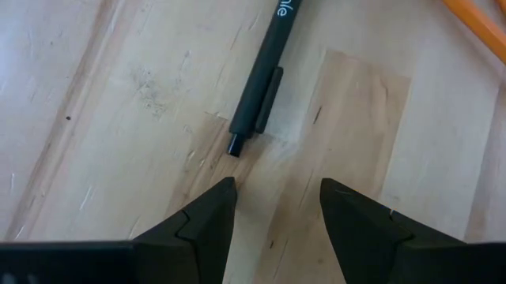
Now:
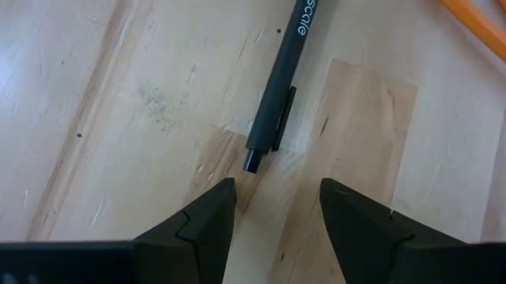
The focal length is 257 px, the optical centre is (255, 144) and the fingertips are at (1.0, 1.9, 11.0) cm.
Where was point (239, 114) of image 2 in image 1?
[231, 101]
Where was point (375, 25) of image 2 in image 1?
[370, 14]
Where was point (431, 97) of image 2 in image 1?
[423, 90]
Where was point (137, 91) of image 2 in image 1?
[128, 76]
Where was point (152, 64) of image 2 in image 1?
[145, 47]
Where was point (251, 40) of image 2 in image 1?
[245, 28]
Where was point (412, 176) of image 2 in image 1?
[402, 168]
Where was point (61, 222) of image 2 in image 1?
[48, 207]
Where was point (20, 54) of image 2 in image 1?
[6, 32]
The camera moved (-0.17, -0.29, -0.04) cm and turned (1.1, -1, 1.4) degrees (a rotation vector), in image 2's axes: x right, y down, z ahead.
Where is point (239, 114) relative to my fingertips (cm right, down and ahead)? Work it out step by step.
Match in image 1: (231, 101)
Lens distortion: small
Without the rotation = (231, 101) rotated by (-1.1, 1, -1.4) degrees = (235, 107)
Shift in y = 107 - 114 = -7 px, too small to triangulate
Depth ~ 11.4 cm
Right of the camera = (x - centre x) * depth / focal length = (239 - 255) * 11.4 / 257 = -0.7 cm
Down from the camera = (y - centre y) * depth / focal length = (114 - 144) * 11.4 / 257 = -1.3 cm
From the fingertips = (right, down, depth) - fingertips = (-0.7, -1.3, 11.4) - (1.0, 1.9, 11.0) = (-1.7, -3.2, 0.4) cm
Would the fingertips close on that exact spot? no
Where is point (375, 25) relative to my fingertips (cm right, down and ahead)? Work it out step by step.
Match in image 1: (370, 14)
Lens distortion: small
Without the rotation = (370, 14) rotated by (-1.1, 1, -1.4) degrees = (371, 16)
Shift in y = 16 - 25 = -9 px, too small to triangulate
Depth ~ 12.2 cm
Right of the camera = (x - centre x) * depth / focal length = (375 - 255) * 12.2 / 257 = 5.7 cm
Down from the camera = (y - centre y) * depth / focal length = (25 - 144) * 12.2 / 257 = -5.6 cm
From the fingertips = (right, down, depth) - fingertips = (5.7, -5.6, 12.2) - (1.0, 1.9, 11.0) = (4.7, -7.5, 1.2) cm
Would the fingertips close on that exact spot? no
